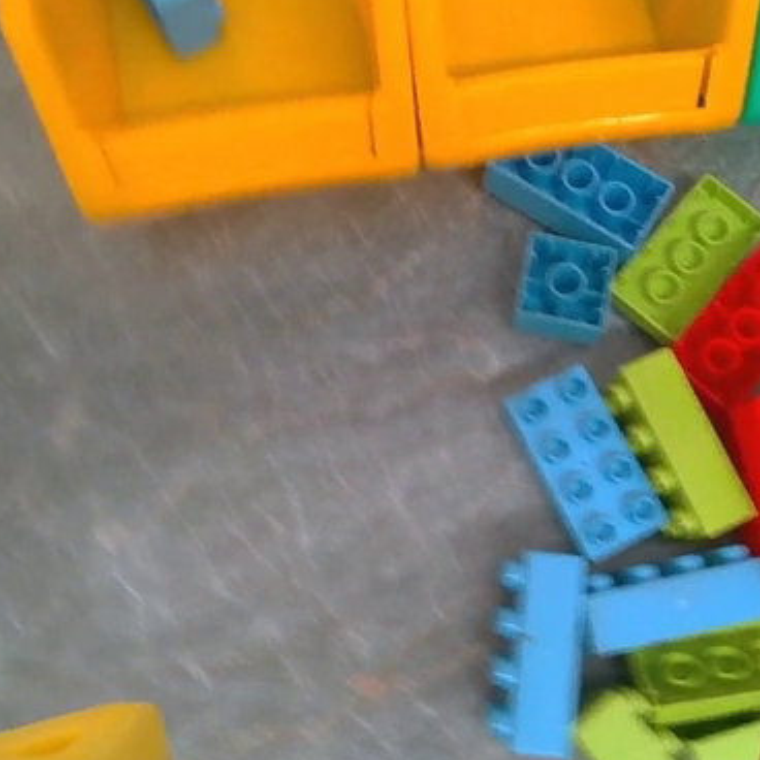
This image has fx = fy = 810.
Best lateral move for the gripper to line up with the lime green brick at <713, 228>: right.
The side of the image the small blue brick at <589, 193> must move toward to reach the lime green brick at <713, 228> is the right.
